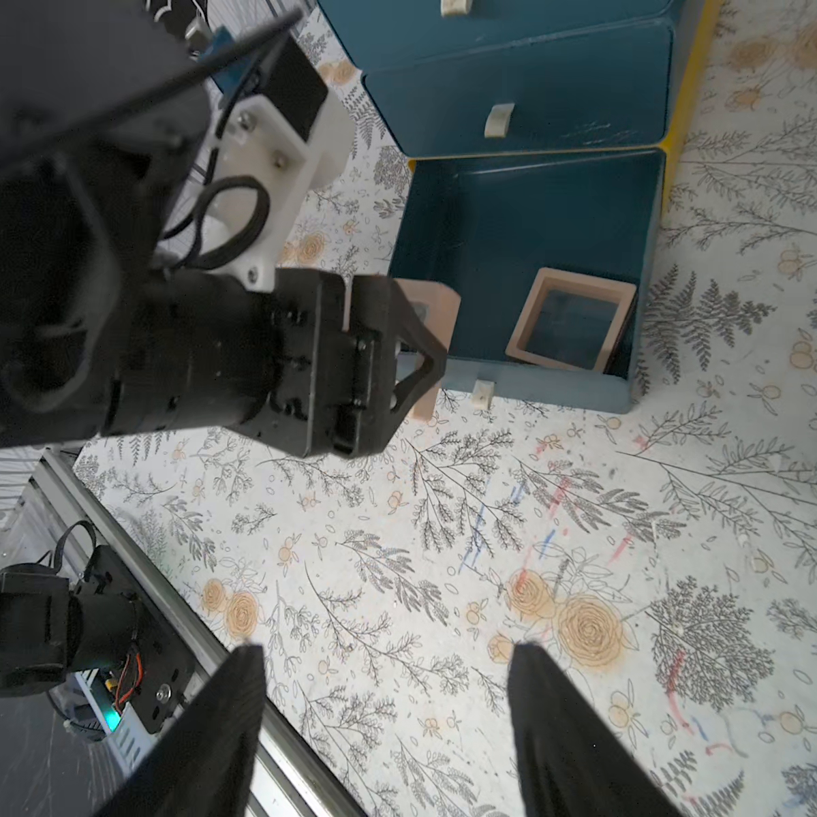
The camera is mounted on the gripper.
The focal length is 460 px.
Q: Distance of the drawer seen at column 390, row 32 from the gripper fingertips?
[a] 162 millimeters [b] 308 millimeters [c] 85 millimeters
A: [b] 308 millimeters
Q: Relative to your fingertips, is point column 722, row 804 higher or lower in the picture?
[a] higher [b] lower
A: [b] lower
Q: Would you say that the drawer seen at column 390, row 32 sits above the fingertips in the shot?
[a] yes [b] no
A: [a] yes
